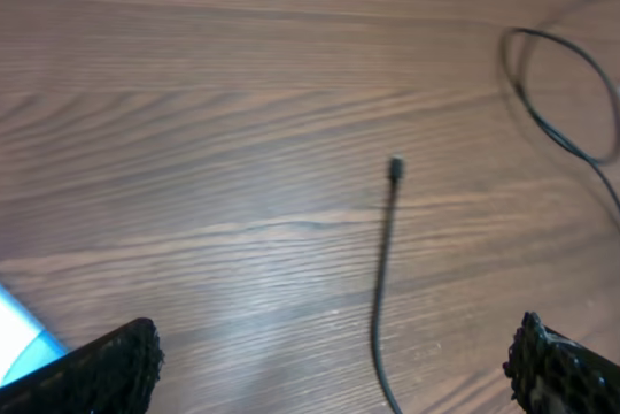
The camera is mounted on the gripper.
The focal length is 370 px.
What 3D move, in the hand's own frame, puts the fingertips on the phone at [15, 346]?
Left 194 mm, down 99 mm, forward 90 mm
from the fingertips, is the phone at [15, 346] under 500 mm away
Yep
